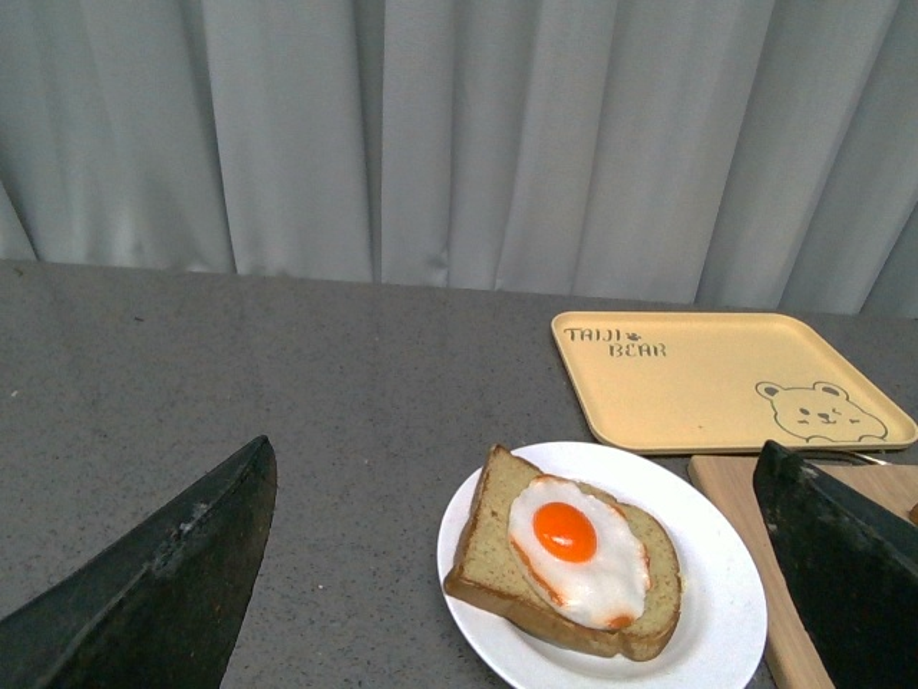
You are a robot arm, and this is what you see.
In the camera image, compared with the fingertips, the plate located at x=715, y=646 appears lower.
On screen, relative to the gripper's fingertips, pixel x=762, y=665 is lower.
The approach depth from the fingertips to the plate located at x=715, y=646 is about 120 mm.
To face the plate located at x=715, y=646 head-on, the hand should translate 138 mm right and 244 mm down.
